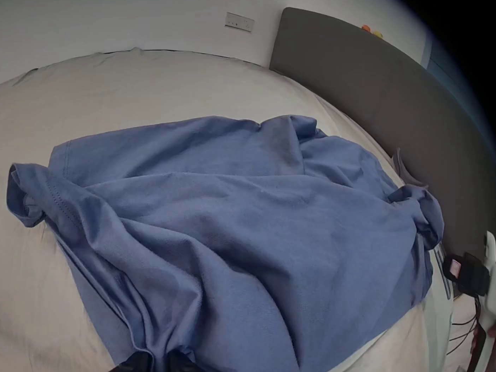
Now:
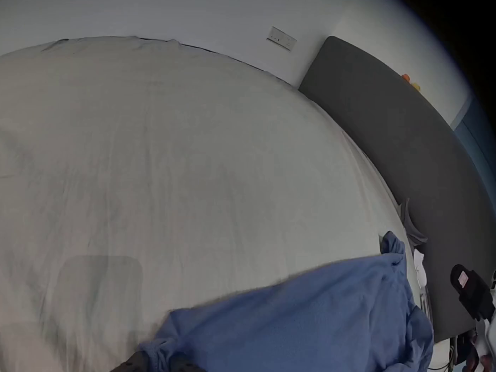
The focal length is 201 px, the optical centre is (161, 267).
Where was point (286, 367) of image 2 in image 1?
[262, 334]
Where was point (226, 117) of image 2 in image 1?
[177, 105]
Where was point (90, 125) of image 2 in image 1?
[48, 143]
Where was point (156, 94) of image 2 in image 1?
[109, 102]
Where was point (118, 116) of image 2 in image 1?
[73, 129]
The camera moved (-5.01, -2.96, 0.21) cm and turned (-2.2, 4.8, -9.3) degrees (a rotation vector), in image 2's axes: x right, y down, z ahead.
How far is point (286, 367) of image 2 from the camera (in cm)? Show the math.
In image 1: (262, 334)
Lens distortion: too large to triangulate
Estimated depth ≈ 13.3 cm
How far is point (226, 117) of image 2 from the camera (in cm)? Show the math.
In image 1: (177, 105)
Lens distortion: too large to triangulate
Estimated depth ≈ 22.8 cm
